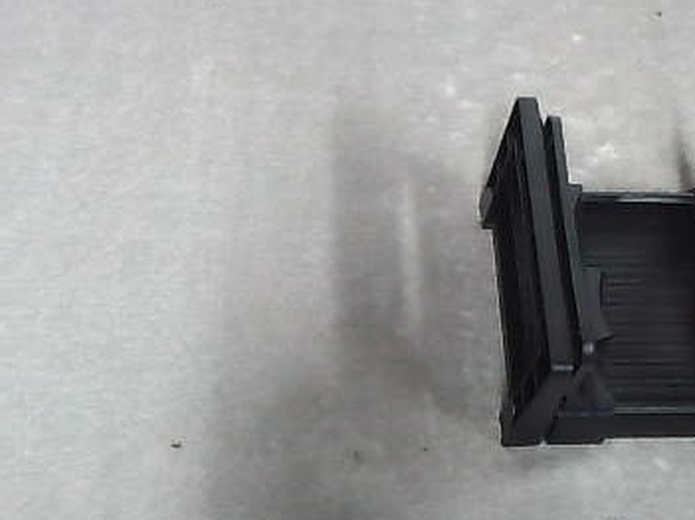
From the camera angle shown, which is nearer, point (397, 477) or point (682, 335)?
point (397, 477)

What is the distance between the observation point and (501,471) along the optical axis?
1.191 feet

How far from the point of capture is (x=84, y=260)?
1.329 feet

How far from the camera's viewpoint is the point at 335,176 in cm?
43.3

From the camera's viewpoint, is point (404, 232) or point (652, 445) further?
point (404, 232)

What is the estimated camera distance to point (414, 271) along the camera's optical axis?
40.9 centimetres

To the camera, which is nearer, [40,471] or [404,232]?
[40,471]

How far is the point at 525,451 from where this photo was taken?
1.205 ft

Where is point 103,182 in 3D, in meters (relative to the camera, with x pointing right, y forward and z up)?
(-0.112, 0.425, 0.035)

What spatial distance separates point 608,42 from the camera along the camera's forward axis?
485 mm

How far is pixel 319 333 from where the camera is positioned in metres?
0.391

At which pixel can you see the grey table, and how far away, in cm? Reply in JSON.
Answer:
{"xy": [40, 222], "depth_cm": 41.4}

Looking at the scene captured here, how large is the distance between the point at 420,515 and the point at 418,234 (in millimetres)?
133

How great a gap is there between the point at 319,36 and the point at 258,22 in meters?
0.032

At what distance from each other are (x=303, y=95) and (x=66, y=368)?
17.7 centimetres

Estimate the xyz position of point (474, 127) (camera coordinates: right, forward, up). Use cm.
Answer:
(6.3, 45.2, 6.6)

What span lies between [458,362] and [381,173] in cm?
10.4

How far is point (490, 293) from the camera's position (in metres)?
0.405
